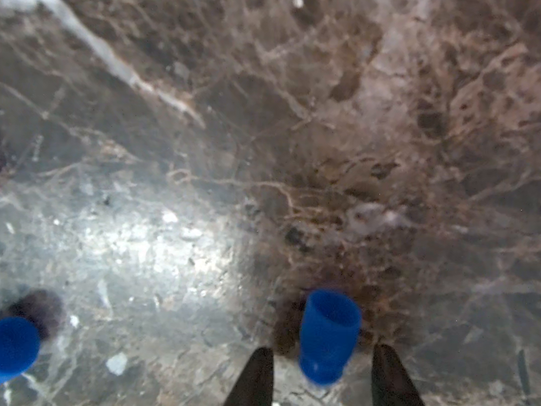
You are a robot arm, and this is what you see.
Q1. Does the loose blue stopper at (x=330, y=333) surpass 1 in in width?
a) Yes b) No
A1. b) No

